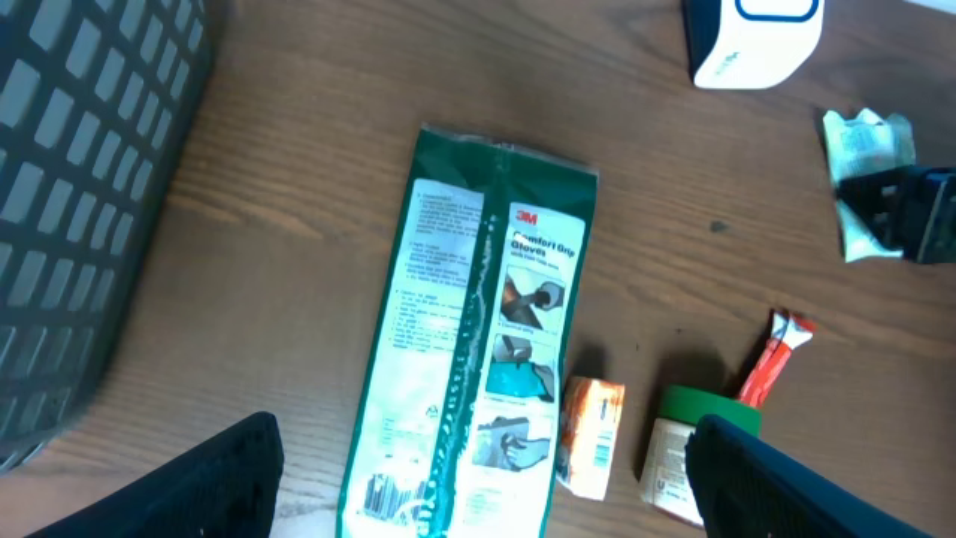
<question>how far away is the green glove package from the gripper's fingertips in x, y and z? use cm and camera axes x right, y down, z forward, measuring from the fingertips.</question>
<answer>(-1.9, 9.5, 21.5)</answer>
